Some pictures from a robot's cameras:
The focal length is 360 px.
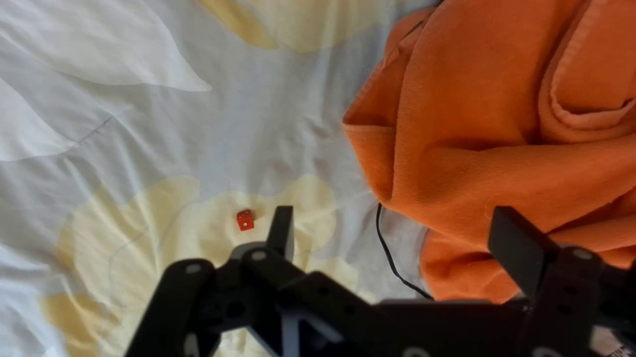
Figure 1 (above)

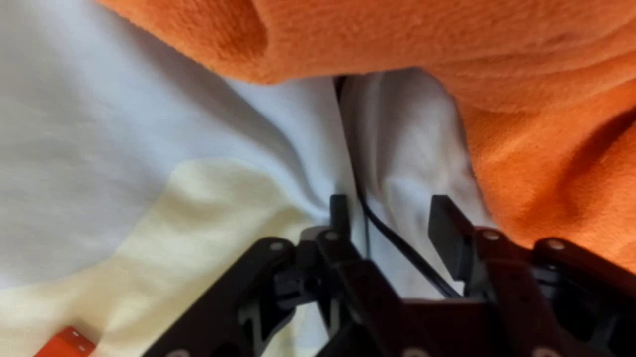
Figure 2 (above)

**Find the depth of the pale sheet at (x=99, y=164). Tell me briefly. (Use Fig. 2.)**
Roughly 0.160 meters from the viewpoint.

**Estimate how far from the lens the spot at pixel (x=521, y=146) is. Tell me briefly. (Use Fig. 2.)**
Approximately 0.181 meters.

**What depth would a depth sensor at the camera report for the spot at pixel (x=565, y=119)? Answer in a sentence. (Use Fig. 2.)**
That's 0.172 meters.

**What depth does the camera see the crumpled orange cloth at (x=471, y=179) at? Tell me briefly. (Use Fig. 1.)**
Estimated at 0.329 meters.

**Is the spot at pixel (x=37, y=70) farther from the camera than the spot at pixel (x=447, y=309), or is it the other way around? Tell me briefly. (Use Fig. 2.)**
the spot at pixel (x=37, y=70)

